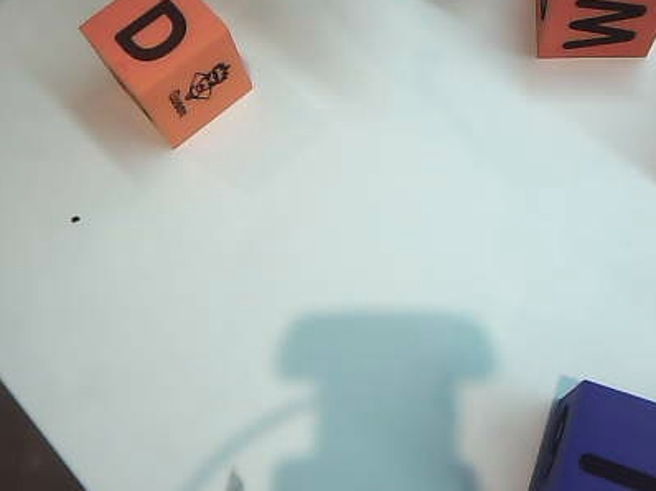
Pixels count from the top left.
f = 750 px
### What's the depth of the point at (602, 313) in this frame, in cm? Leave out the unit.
32.2

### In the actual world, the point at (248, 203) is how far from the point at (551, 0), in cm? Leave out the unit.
16.3

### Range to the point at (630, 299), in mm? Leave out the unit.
322

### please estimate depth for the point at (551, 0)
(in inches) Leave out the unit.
12.8

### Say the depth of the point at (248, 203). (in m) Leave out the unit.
0.358

